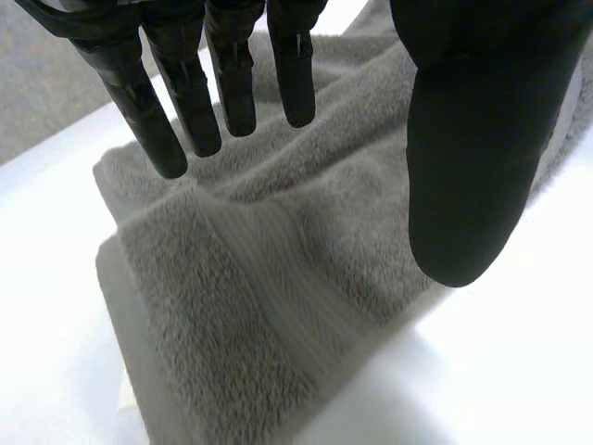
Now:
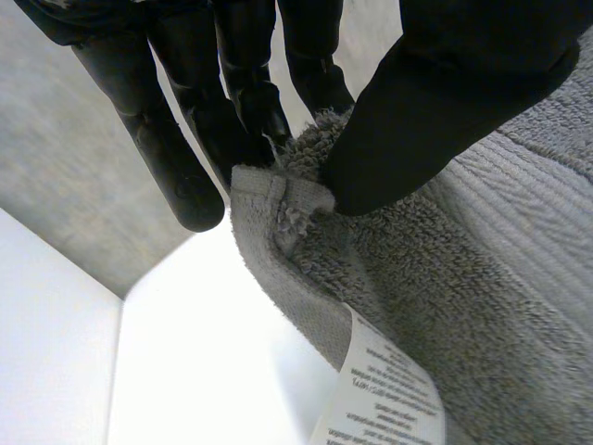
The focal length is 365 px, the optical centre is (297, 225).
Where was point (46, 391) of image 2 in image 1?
out of view
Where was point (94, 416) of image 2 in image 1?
out of view
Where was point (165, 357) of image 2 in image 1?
out of view
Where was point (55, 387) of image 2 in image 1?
out of view
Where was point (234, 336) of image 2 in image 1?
[38, 241]
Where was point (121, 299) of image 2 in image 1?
out of view
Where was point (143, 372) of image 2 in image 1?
out of view
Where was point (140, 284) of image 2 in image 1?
out of view
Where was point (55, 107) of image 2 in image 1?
out of view
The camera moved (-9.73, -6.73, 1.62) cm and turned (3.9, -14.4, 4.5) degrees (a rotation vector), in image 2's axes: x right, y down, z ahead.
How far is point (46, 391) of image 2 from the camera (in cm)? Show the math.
Same point in image 1: out of view, so can't triangulate
Depth by eye ≈ 39.3 cm
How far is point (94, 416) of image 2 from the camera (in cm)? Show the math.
Same point in image 1: out of view, so can't triangulate
Depth by eye ≈ 41.7 cm
